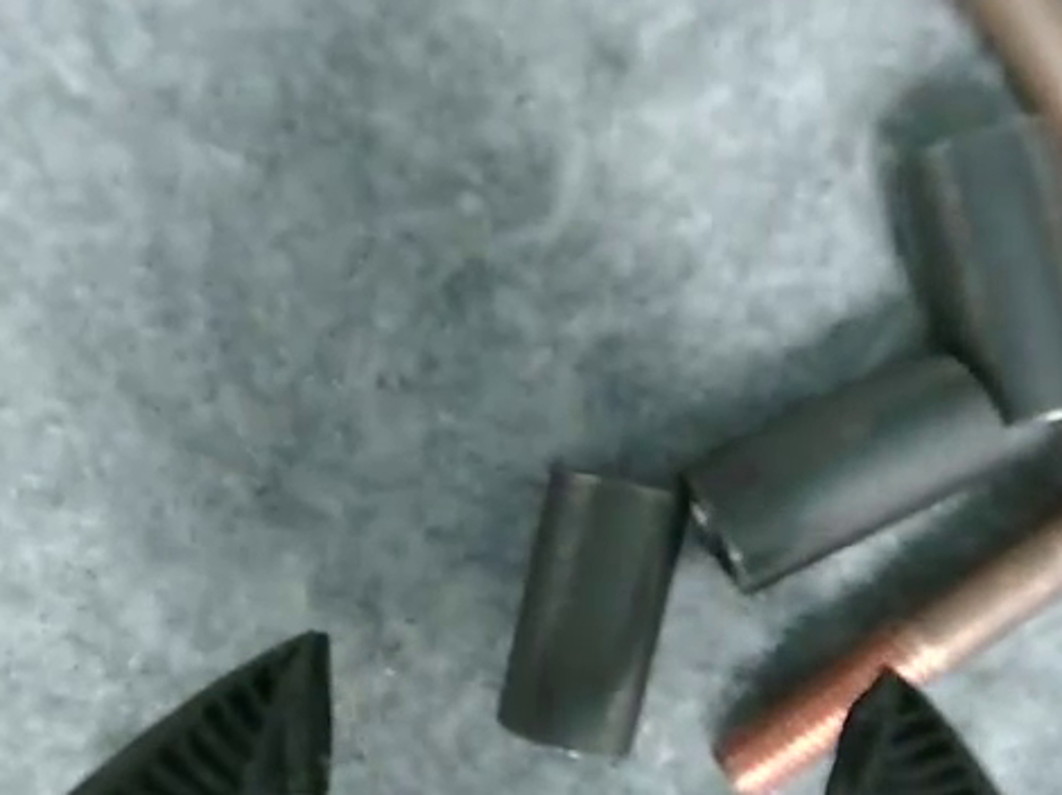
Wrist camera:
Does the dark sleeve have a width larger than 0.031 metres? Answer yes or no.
No.
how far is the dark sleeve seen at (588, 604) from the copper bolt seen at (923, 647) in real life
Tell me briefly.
0.041 metres or so.
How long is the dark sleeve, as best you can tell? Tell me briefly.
0.033 metres, roughly.
